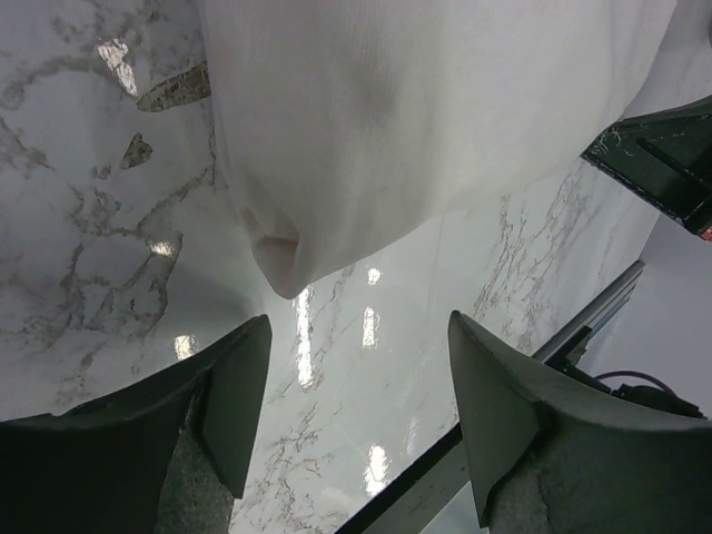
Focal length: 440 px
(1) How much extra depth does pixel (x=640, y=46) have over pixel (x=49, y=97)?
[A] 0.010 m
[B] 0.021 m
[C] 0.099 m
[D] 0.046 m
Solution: C
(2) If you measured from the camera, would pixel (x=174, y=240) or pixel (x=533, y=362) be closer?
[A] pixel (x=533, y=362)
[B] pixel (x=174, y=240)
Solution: A
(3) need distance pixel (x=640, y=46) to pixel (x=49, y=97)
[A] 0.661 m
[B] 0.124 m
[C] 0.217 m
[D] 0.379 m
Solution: C
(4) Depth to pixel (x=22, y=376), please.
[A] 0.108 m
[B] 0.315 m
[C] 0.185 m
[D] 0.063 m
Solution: A
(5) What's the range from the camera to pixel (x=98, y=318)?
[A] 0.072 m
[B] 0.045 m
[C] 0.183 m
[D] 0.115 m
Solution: D
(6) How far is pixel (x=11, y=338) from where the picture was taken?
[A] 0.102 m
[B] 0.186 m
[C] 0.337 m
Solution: A
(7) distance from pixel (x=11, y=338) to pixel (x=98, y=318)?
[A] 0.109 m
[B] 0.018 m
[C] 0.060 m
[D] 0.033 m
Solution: B
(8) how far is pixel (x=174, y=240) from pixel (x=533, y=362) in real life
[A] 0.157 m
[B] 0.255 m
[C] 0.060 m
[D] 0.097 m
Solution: D
